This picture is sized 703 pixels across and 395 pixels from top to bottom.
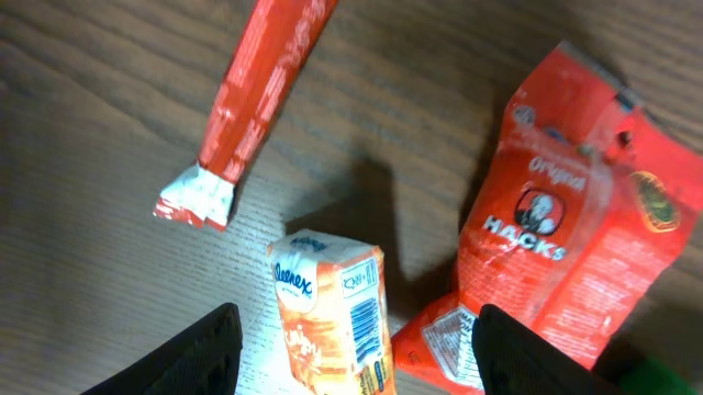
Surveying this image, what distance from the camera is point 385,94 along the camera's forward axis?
166 mm

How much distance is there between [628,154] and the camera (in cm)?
15.0

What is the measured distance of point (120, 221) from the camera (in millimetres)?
182

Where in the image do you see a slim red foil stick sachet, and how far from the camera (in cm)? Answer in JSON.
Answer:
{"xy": [258, 100], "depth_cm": 15.5}

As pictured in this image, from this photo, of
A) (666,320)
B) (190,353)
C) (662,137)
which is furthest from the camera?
(666,320)

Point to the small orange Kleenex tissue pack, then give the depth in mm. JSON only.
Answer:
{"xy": [335, 319], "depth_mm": 133}

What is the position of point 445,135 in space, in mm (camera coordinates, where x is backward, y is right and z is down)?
(-170, 43, -30)

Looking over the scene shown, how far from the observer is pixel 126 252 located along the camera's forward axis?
0.185 metres

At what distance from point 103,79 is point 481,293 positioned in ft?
0.640

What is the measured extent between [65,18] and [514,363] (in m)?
0.220

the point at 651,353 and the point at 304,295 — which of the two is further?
the point at 651,353

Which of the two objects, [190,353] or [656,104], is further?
[656,104]

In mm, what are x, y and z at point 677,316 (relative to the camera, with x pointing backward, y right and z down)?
(-187, 171, 63)

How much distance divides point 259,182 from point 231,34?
0.069 m

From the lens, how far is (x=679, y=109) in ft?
0.539

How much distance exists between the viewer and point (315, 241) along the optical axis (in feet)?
0.491

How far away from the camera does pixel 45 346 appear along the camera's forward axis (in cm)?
19.8

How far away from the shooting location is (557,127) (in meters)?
0.138

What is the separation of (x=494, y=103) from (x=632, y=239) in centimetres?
8.0
